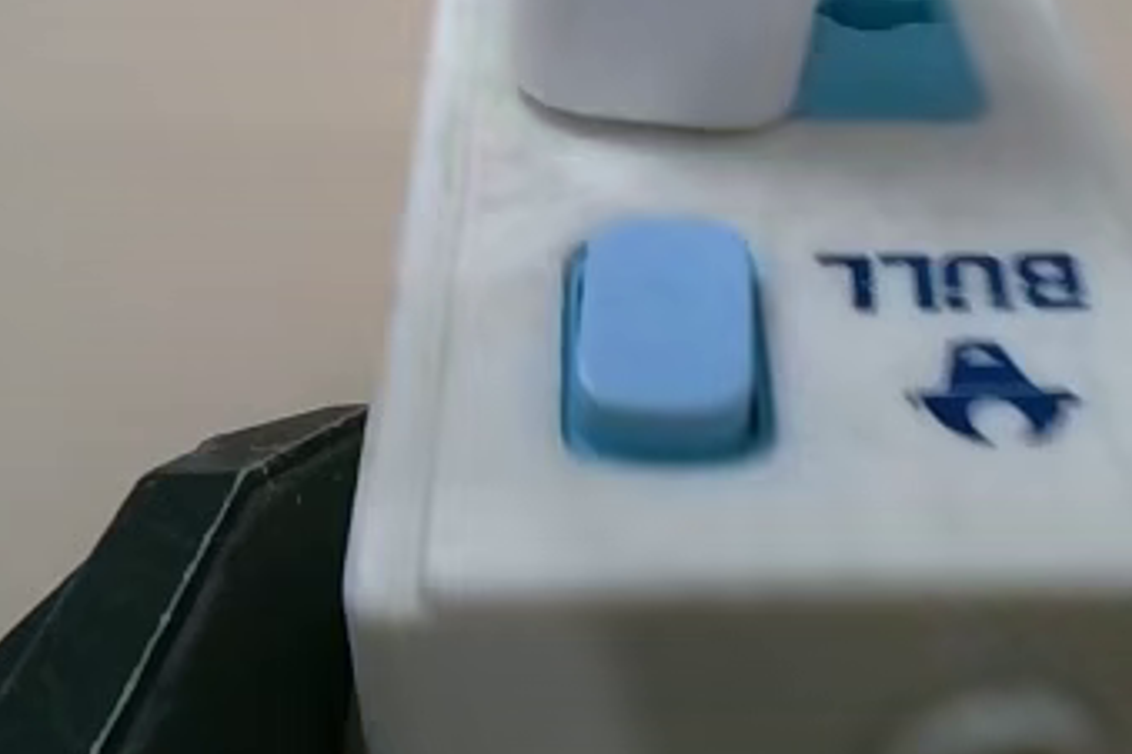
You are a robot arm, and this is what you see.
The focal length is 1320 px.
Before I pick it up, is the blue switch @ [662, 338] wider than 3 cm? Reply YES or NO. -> NO
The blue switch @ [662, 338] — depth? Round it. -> 8 cm
